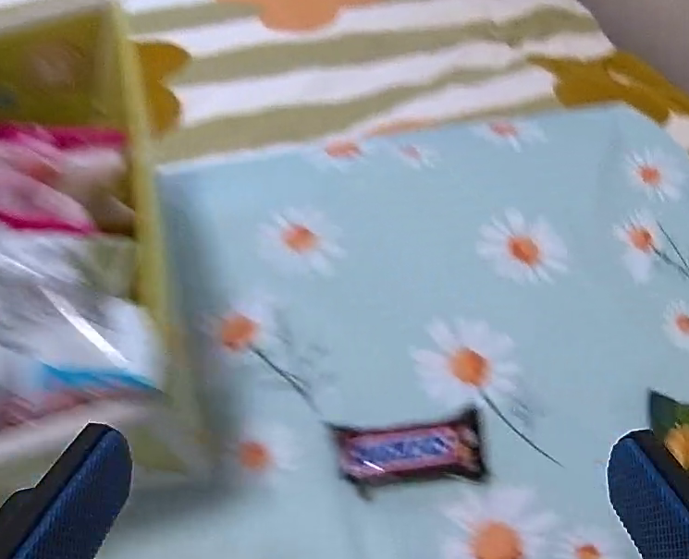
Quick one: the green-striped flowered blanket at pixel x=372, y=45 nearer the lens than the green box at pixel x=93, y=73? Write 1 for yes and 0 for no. 0
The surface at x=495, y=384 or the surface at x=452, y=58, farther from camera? the surface at x=452, y=58
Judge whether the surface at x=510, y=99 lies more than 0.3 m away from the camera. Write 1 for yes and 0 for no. 1
